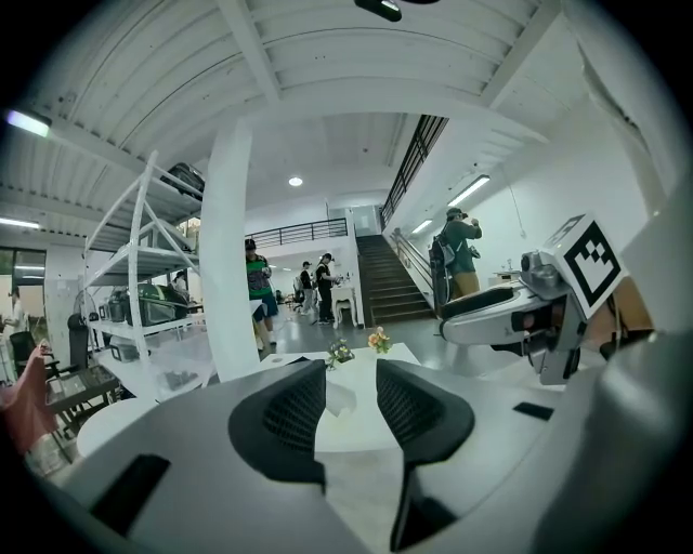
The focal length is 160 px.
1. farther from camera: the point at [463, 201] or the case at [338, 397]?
point at [463, 201]
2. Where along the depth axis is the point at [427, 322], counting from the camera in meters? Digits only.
2.61
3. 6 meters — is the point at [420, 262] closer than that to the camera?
yes
